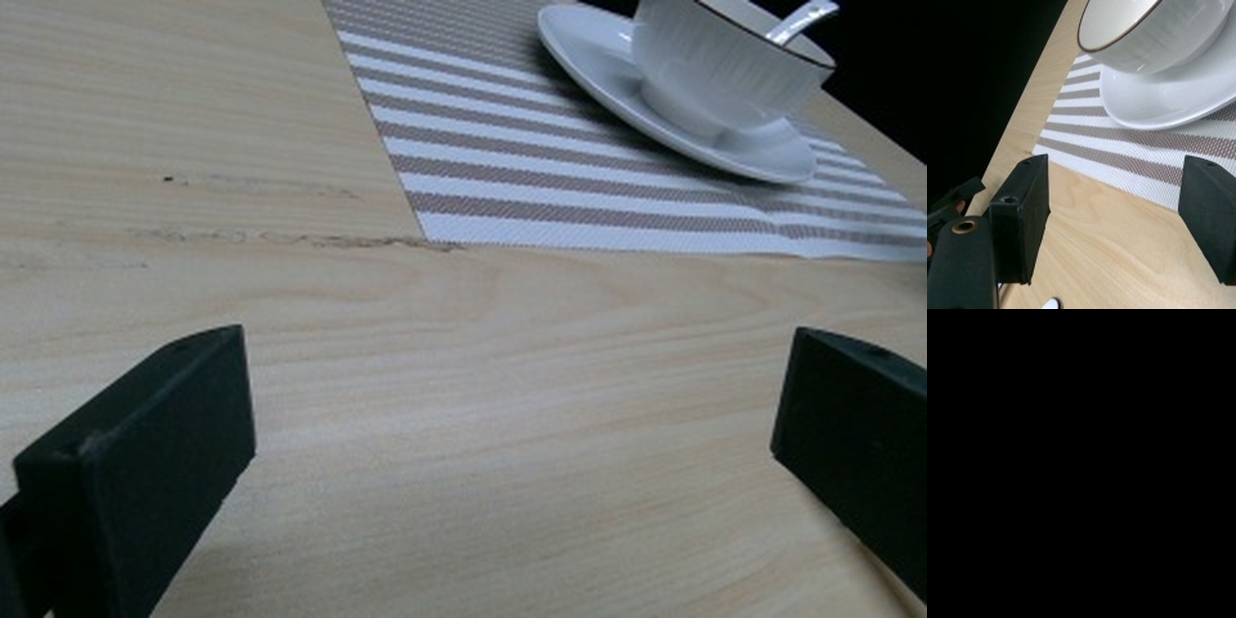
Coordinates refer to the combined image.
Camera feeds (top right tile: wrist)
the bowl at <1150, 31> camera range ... 5.8 in
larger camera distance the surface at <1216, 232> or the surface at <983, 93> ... the surface at <983, 93>
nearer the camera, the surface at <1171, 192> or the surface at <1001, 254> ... the surface at <1001, 254>
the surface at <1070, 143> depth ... 12.1 in
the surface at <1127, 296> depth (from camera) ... 6.6 in
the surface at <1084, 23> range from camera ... 8.5 in
